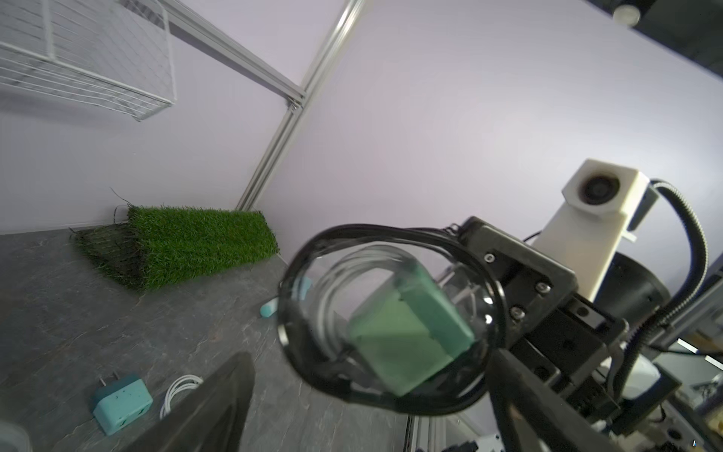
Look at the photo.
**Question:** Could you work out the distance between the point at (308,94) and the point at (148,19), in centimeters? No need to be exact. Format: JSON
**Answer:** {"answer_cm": 41}

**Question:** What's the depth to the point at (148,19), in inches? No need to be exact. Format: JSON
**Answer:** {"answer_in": 14}

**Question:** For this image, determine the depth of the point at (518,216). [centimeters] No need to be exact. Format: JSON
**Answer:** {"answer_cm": 64}

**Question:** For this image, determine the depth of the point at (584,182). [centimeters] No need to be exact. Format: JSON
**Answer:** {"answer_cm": 16}

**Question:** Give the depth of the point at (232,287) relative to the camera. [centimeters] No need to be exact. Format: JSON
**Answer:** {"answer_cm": 56}

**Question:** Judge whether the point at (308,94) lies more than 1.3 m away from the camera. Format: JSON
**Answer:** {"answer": false}

